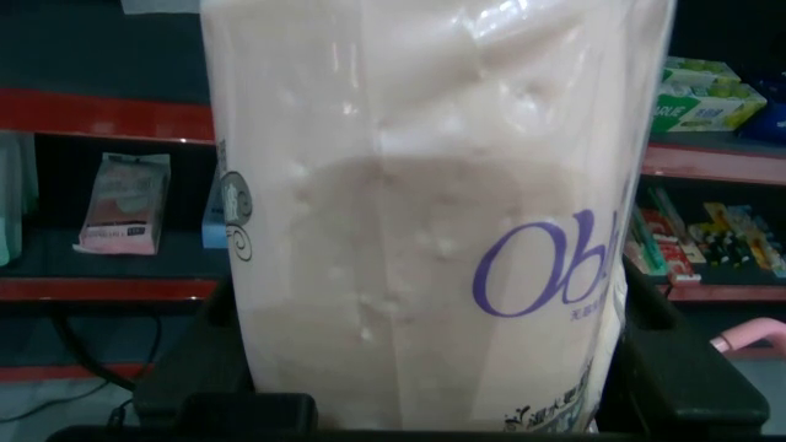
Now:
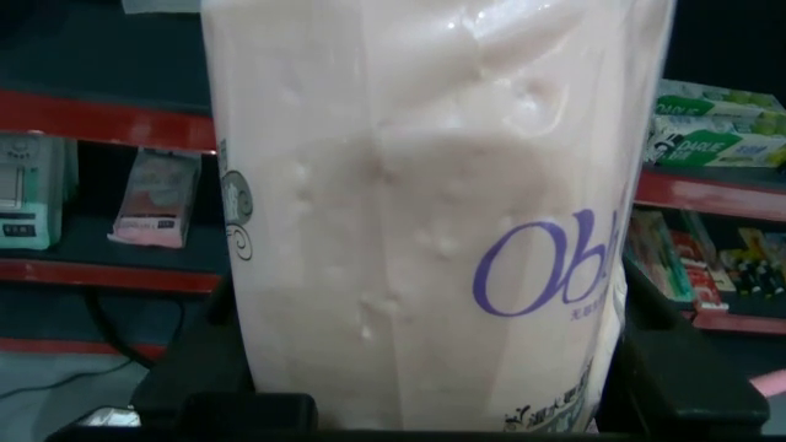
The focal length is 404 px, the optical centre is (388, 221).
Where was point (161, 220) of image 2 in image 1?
[130, 227]
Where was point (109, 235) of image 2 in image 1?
[75, 245]
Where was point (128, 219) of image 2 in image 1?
[95, 228]
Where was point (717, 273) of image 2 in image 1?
[688, 246]
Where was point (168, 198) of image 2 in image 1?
[137, 204]
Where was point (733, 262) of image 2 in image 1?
[701, 235]
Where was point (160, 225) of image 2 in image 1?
[129, 232]
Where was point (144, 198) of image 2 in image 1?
[111, 205]
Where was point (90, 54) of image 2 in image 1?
[42, 44]
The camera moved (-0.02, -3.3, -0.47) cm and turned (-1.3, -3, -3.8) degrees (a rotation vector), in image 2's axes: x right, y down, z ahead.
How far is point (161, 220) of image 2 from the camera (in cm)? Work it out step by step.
In image 1: (130, 227)
Lens distortion: small
Without the rotation = (130, 227) rotated by (1.3, 3, 3.8) degrees = (159, 202)
Shift in y = 202 − 220 = -18 px
Pixels from centre = 202 − 221 = -19 px
Depth = (focal length × move down − pixels from centre × move ahead) ÷ shift = (404 × (-3.3) − (-19) × (-0.47)) ÷ (-18) = (-1333.2 − 8.93) ÷ (-18) = -1342.13 ÷ (-18) = 74.6 cm
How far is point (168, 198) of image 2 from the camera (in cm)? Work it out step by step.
In image 1: (137, 204)
Lens distortion: small
Without the rotation = (137, 204) rotated by (1.3, 3, 3.8) degrees = (167, 180)
Shift in y = 180 − 198 = -18 px
Pixels from centre = 180 − 221 = -41 px
Depth = (focal length × move down − pixels from centre × move ahead) ÷ shift = (404 × (-3.3) − (-41) × (-0.47)) ÷ (-18) = (-1333.2 − 19.27) ÷ (-18) = -1352.47 ÷ (-18) = 75.1 cm
